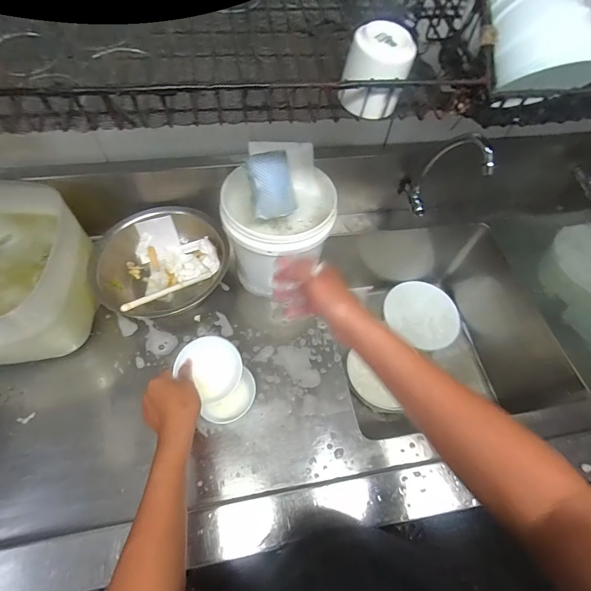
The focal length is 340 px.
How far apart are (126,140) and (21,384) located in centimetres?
53.0

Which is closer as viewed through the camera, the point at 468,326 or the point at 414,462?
the point at 414,462

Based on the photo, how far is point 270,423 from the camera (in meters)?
0.623

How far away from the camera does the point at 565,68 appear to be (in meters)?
0.349

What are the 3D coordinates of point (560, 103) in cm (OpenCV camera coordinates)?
(31.3, -22.6, 40.2)

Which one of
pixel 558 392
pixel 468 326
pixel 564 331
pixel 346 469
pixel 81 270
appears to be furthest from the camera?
pixel 468 326

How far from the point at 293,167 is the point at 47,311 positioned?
50.7 cm

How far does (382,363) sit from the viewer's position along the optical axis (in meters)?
0.394

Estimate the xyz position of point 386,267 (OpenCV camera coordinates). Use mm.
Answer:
(299, -92, 1116)

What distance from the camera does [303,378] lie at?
665 millimetres

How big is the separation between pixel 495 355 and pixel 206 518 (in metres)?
0.941

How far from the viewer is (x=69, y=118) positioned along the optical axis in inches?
13.48

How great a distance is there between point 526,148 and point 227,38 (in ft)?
2.742

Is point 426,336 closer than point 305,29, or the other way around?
point 305,29

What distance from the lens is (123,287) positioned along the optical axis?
2.406 ft

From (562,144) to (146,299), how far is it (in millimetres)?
1057

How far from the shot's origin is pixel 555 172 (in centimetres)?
90.5

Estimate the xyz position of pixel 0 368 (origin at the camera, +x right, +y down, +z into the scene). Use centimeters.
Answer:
(-55.8, 13.9, 64.6)

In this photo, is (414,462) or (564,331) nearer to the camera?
(414,462)

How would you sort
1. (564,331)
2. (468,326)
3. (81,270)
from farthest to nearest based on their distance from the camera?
1. (468,326)
2. (564,331)
3. (81,270)

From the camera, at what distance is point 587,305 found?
2.905ft

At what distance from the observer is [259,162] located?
21.22 inches

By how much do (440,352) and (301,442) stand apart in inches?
23.60
